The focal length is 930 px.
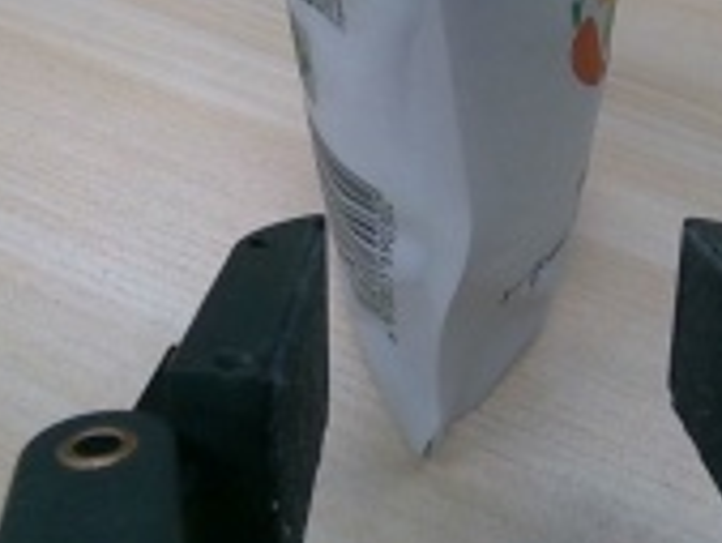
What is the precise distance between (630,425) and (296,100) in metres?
0.10

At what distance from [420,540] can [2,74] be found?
0.476 feet

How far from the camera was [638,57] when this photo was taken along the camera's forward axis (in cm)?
20.8

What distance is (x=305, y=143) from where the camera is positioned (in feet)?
0.65

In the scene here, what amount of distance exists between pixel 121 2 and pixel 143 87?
0.03 metres

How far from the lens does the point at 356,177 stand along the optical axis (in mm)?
117

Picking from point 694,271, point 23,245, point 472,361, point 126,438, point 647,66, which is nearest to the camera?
point 126,438

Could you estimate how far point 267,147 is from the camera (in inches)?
7.79

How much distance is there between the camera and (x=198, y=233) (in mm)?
185

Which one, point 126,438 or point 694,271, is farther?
point 694,271

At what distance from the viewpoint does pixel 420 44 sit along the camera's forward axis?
102 mm

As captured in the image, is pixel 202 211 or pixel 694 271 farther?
pixel 202 211

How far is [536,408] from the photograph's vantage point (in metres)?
0.16

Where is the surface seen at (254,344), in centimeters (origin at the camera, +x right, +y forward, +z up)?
(-0.9, 7.7, -0.6)

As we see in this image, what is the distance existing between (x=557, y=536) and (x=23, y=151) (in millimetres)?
135

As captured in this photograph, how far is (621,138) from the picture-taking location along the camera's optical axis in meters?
0.19

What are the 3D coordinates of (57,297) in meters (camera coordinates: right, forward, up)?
(-0.056, 0.178, -0.005)

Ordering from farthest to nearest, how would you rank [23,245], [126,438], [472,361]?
[23,245] > [472,361] > [126,438]

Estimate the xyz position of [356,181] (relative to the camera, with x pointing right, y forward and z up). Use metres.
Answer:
(0.000, 0.118, 0.011)

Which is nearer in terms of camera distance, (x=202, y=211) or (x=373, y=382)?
(x=373, y=382)

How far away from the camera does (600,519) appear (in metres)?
0.14

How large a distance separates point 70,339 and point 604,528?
9.8 cm

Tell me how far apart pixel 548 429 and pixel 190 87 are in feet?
0.37
